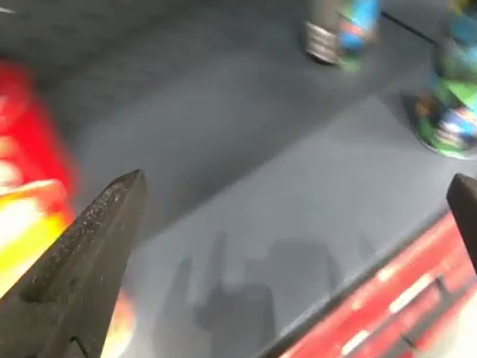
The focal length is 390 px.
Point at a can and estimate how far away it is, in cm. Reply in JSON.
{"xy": [344, 7], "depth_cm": 33.1}
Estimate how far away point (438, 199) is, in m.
0.304
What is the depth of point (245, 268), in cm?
27.8
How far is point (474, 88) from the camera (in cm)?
27.3
